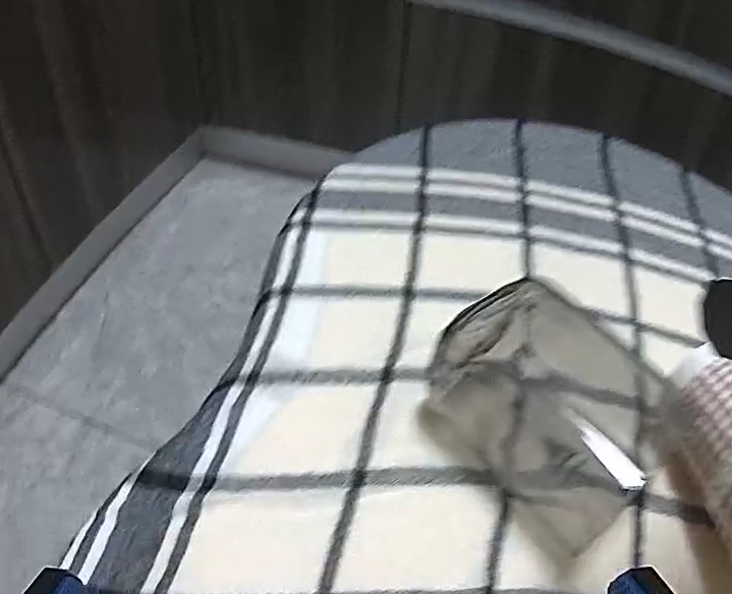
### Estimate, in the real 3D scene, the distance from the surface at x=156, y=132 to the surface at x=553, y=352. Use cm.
92.1 centimeters

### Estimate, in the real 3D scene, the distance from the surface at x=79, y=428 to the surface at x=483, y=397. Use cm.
70.0 centimeters

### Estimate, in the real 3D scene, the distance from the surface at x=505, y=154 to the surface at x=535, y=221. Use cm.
7.4 centimeters

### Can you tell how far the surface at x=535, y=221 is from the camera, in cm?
36.0 centimeters

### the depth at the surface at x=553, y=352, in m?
0.289 meters

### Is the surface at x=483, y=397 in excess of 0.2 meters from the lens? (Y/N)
Y

